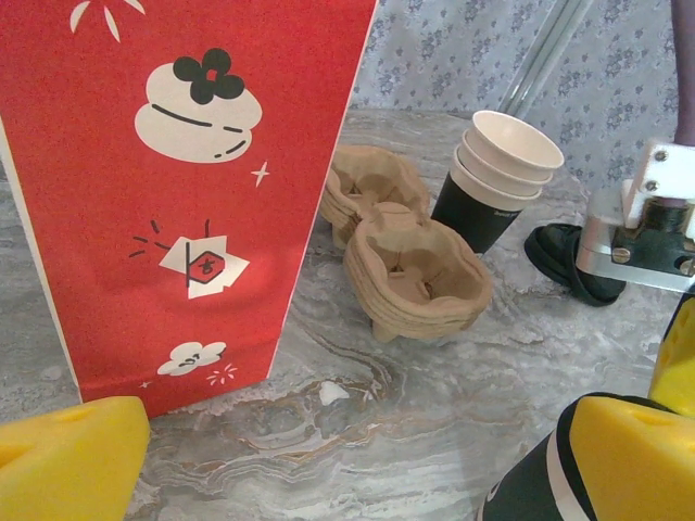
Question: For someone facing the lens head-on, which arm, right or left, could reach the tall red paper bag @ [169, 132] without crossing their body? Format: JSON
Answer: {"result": "right"}

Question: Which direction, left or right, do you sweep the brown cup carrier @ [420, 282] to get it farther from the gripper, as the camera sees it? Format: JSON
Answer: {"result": "right"}

